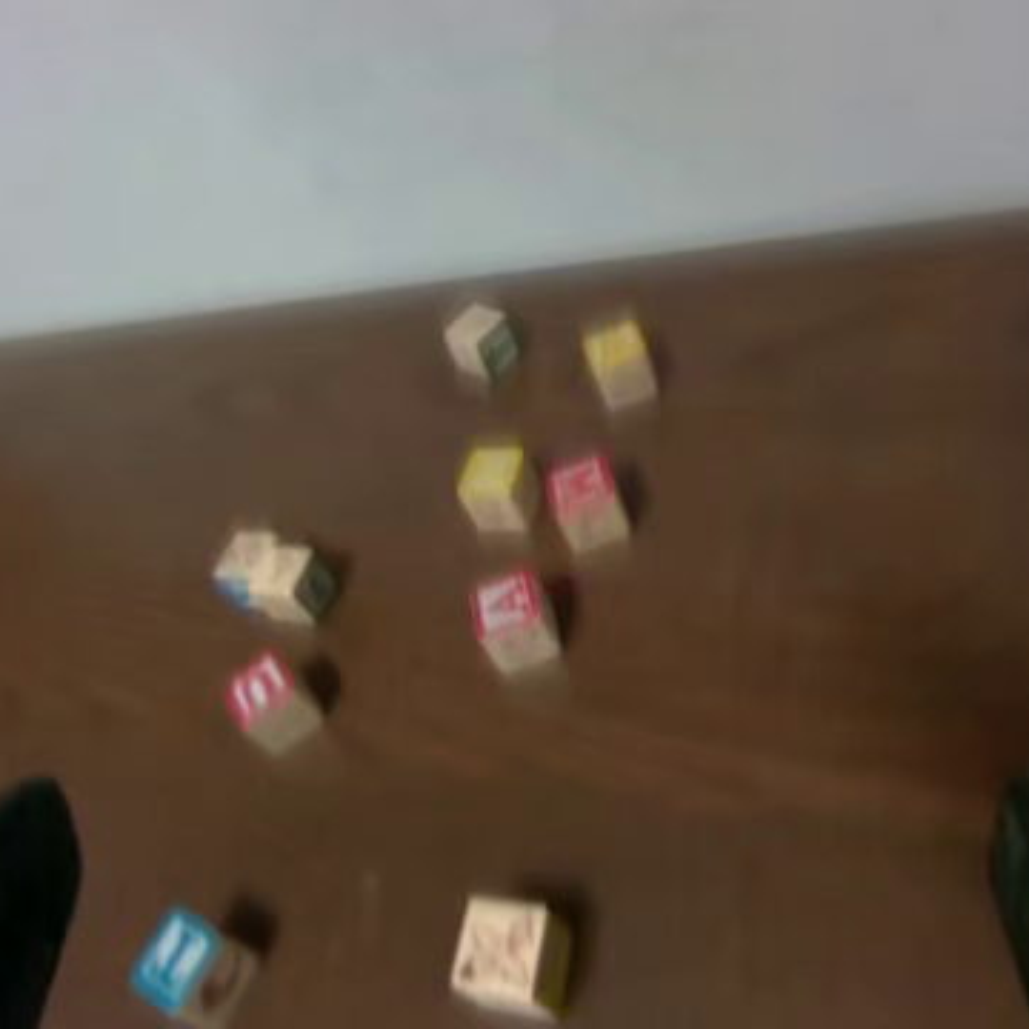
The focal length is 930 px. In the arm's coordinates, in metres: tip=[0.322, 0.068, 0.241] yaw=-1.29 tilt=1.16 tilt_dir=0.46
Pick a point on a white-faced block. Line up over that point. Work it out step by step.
White-faced block: pixel (513, 953)
Going straight down, the gripper lands: below the image
Offset right in the image ≈ -0.092 m
Offset up in the image ≈ 0.052 m
Image right, in the arm's axes = (cos(yaw), sin(yaw)) = (cos(-1.29), sin(-1.29)) = (0.277, -0.961)
Image up, in the arm's axes = (-sin(yaw), cos(yaw)) = (0.961, 0.277)
Move = offset right · image right + offset up · image up = -0.092 · (0.277, -0.961) + 0.052 · (0.961, 0.277) = (0.024, 0.103) m
Target = tip + move = (0.322, 0.068) + (0.024, 0.103) = (0.346, 0.171) m
Distance to move = √(0.024² + 0.103²) = 0.106 m
Already lined up (within 0.02 m)? 0.106 ≥ 0.02, so no
